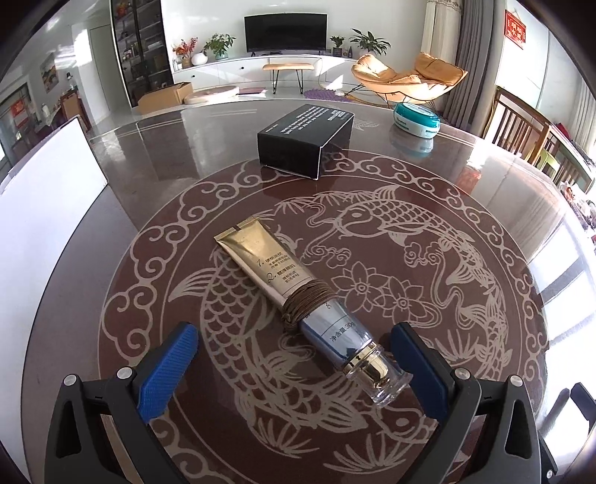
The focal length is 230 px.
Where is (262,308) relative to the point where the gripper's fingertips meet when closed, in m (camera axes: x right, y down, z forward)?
(-0.017, -0.006, -0.001)

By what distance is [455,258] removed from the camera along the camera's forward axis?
14.8cm

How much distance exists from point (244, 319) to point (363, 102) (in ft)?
6.875

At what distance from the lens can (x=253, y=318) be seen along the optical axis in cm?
12.6

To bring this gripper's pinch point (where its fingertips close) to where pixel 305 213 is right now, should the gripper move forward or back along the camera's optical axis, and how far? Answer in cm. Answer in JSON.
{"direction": "forward", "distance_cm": 4.2}

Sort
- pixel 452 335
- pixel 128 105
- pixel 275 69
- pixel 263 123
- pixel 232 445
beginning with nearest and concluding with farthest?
pixel 232 445 → pixel 452 335 → pixel 263 123 → pixel 275 69 → pixel 128 105

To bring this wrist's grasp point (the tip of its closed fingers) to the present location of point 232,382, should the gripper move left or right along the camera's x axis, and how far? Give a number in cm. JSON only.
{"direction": "left", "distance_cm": 3.1}

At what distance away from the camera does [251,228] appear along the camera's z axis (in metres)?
0.157

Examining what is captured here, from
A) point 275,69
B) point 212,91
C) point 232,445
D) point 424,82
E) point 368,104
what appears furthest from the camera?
point 212,91

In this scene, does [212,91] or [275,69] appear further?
[212,91]

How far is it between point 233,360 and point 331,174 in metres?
0.174

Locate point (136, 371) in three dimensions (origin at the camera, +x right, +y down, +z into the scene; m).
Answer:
(-0.059, 0.043, 0.065)

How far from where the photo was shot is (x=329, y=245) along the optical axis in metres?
0.155

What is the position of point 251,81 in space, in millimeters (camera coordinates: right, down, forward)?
(-456, -2008, 2030)

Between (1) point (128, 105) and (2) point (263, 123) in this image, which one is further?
(1) point (128, 105)

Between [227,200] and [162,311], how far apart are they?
10.3cm

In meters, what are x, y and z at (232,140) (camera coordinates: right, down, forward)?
(-0.072, -0.144, 0.248)

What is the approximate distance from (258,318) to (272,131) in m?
0.156

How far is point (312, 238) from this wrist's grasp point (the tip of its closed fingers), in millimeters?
58

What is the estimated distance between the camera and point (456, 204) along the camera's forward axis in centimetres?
18.5

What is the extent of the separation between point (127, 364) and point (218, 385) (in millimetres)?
64

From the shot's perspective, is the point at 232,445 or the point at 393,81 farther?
the point at 393,81

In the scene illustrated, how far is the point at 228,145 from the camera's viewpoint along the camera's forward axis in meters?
0.241

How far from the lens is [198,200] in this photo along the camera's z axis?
0.184m

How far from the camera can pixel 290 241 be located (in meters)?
0.157

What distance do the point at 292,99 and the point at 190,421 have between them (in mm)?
451

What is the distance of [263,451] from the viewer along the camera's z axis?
8.4 centimetres
